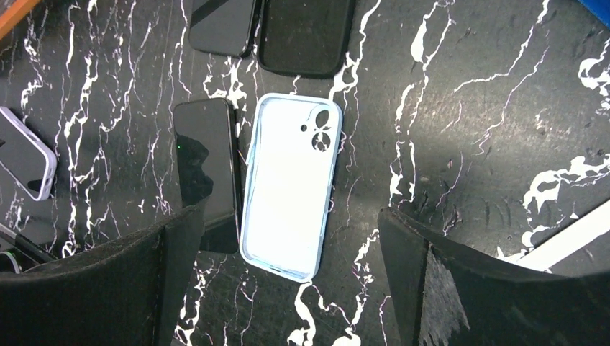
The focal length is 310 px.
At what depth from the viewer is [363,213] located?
245mm

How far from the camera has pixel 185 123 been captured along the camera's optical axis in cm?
31.0

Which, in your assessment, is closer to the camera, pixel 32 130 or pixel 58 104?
pixel 58 104

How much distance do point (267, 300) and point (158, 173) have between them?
176 millimetres

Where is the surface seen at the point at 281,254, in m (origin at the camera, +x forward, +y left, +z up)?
(0.276, 0.021, -0.069)

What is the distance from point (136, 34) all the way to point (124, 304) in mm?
338

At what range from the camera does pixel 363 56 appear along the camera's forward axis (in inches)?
9.23

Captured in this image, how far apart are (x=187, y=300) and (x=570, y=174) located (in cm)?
35.1

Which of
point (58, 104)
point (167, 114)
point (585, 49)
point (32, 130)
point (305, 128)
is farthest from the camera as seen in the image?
point (32, 130)

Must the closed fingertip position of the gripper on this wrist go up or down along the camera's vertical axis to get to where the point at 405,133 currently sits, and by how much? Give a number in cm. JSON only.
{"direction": "up", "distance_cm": 4.8}

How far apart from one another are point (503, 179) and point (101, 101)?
0.42 m

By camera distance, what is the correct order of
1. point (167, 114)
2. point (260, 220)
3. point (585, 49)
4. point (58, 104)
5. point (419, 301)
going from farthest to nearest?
1. point (58, 104)
2. point (167, 114)
3. point (260, 220)
4. point (585, 49)
5. point (419, 301)

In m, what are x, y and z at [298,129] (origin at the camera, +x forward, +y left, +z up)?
(0.261, 0.006, 0.039)

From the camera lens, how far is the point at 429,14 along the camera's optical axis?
0.700 ft

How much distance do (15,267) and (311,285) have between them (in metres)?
0.47

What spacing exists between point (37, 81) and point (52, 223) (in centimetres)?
19.3

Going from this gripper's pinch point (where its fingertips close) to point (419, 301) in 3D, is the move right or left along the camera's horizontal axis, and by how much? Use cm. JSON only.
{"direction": "right", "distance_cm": 4.3}

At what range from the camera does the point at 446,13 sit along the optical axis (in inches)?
8.22

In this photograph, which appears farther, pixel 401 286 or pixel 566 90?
pixel 566 90

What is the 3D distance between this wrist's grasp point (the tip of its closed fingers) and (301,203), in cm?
11.5

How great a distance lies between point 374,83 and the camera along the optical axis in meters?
0.23

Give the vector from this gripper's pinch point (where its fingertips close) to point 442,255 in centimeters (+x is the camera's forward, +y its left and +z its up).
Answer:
(-6.5, -4.5, -0.4)

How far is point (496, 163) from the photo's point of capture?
0.672ft

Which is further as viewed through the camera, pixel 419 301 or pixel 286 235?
pixel 286 235

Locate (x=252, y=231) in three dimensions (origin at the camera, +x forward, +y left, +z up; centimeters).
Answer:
(28.6, 4.8, -5.0)

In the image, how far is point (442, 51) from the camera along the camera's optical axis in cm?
21.2

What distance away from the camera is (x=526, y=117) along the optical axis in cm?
19.5
